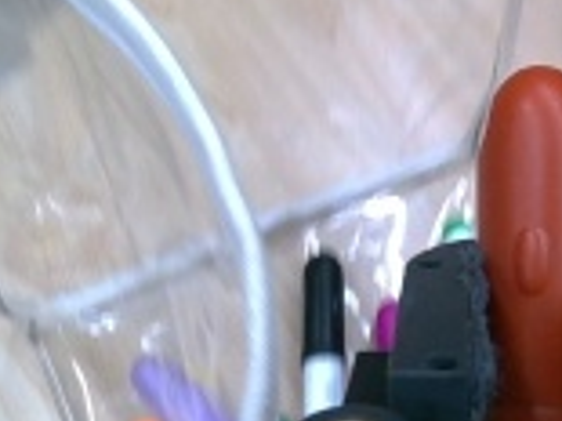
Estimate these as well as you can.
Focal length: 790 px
Operator: Please verify whether the lens is less than 6 inches from the red cap seen at (534, 252).
A: Yes
B: No
Robot: A
Operator: Please verify whether the lens is less than 6.7 inches from the surface at (447, 121).
A: Yes
B: No
Robot: B
Operator: Please verify whether the lens is less than 20 inches from the surface at (237, 9).
A: No
B: Yes
Robot: B
Operator: Please verify whether the lens is less than 30 inches from the surface at (328, 328).
A: No
B: Yes
Robot: B
Operator: Please verify whether the lens is less than 3 inches from the surface at (505, 328).
A: No
B: Yes
Robot: A
Operator: Please verify whether the lens is less than 20 inches from the surface at (56, 379).
A: Yes
B: No
Robot: A
